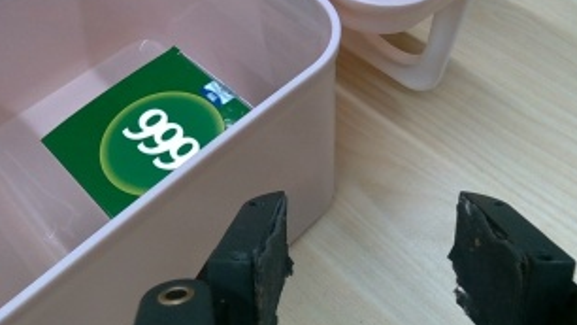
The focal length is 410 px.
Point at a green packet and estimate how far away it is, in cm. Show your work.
Location: (127, 138)
Edges: (75, 179), (210, 75)
Apparent size = √((210 - 75)² + (179 - 75)²) = 170 px
Physical size ≈ 7.4 cm
Depth = focal length · physical size / apparent size = 410 · 7.4 / 170 = 17.8 cm
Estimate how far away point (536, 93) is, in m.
0.284
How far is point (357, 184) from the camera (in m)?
0.254
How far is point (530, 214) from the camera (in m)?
0.244
